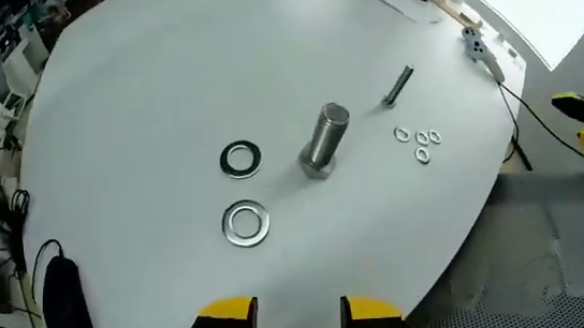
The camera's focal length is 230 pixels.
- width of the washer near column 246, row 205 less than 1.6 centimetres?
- no
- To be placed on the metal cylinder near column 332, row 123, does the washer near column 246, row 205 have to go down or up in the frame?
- up
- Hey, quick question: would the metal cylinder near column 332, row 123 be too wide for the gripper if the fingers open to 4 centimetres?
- no
